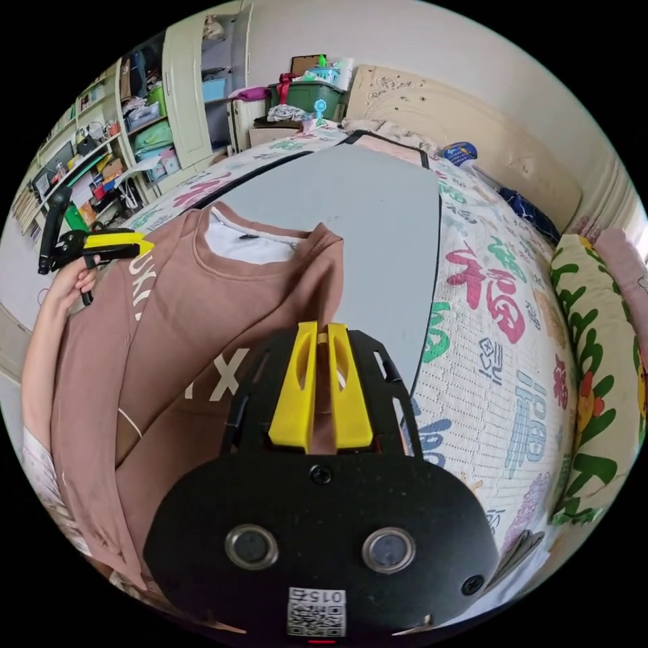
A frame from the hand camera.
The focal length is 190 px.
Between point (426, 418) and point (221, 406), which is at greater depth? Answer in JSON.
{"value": "point (426, 418)"}
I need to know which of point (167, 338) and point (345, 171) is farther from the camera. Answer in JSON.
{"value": "point (345, 171)"}
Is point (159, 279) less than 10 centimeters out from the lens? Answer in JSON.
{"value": false}
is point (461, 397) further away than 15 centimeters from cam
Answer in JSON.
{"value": true}
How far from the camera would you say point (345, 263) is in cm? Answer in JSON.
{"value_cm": 33.0}
